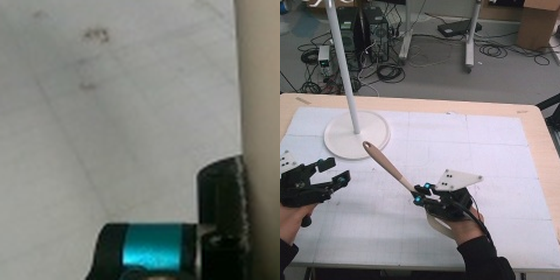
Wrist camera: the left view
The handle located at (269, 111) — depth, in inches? Roughly 3.8 inches
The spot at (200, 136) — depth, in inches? Roughly 10.6 inches
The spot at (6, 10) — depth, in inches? Roughly 15.6 inches
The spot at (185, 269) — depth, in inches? Roughly 3.1 inches
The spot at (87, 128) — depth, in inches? Roughly 11.3 inches
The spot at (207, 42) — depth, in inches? Roughly 13.2 inches
